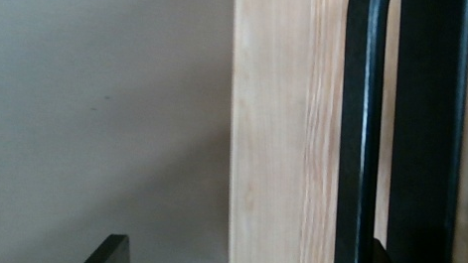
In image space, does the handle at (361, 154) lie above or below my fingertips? above
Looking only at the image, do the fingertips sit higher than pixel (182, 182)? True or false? false
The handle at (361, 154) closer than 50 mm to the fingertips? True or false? false
